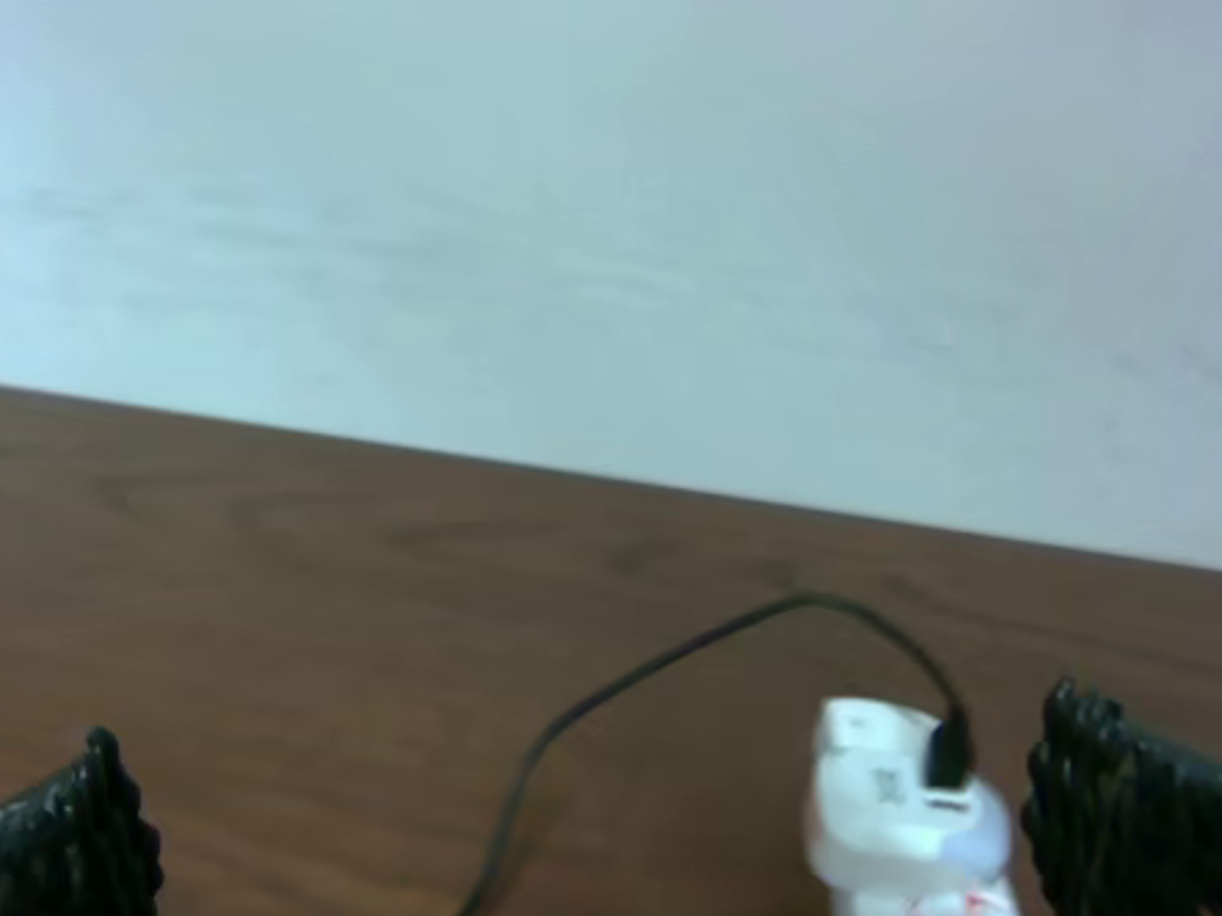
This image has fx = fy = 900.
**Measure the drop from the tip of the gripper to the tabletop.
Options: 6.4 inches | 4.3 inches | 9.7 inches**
9.7 inches

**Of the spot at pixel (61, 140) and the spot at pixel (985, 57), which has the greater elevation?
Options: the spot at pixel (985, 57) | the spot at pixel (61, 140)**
the spot at pixel (985, 57)

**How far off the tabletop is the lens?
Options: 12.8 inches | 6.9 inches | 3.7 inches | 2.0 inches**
12.8 inches

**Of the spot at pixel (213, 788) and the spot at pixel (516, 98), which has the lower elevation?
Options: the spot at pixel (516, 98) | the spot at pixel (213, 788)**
the spot at pixel (213, 788)

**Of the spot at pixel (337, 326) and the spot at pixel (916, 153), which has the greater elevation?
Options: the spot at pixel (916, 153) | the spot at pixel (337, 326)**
the spot at pixel (916, 153)

